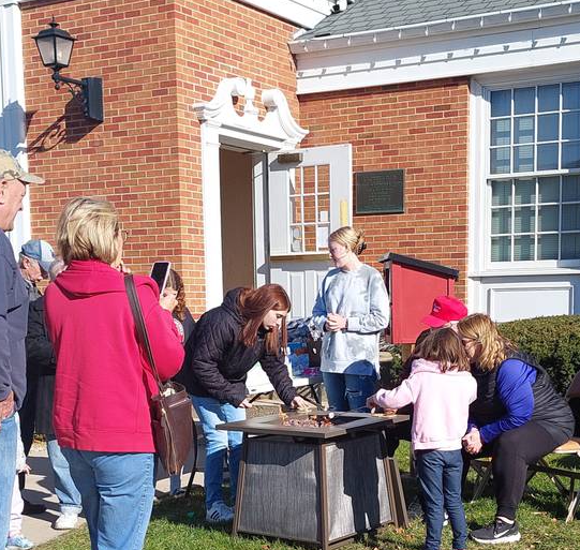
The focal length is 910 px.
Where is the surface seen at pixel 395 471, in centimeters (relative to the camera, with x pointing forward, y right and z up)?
(569, 66, -123)

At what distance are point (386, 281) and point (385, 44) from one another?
308cm

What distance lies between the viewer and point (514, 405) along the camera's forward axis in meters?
5.62

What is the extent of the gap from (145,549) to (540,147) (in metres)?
7.01

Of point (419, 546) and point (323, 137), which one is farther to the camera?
point (323, 137)

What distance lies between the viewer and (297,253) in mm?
11089

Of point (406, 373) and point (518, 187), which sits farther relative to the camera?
point (518, 187)

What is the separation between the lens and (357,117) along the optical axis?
36.3ft

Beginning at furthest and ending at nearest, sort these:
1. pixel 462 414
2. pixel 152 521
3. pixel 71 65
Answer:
1. pixel 71 65
2. pixel 152 521
3. pixel 462 414

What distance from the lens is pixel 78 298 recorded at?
3.64 m

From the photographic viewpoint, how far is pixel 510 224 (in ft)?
34.8

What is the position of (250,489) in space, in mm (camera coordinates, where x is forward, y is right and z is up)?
(5531, -243, -1315)

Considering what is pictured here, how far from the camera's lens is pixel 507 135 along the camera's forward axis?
10.5 m

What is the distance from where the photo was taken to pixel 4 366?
3571 millimetres

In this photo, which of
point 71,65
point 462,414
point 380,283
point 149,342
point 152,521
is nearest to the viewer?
point 149,342

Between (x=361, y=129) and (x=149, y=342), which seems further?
(x=361, y=129)

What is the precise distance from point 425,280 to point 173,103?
3193 millimetres

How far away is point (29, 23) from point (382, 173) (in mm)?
4304

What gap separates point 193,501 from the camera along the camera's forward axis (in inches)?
259

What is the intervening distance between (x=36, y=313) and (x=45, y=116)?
14.8 ft

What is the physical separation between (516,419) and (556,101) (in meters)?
5.66

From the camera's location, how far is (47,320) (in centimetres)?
375

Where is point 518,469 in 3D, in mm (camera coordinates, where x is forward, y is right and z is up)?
(5496, 1385, -1177)
